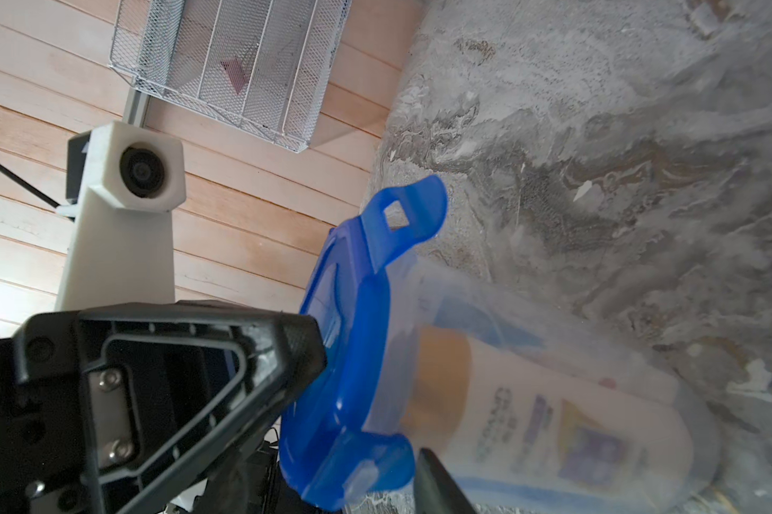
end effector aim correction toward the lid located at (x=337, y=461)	right: 1 mm and up: 4 mm
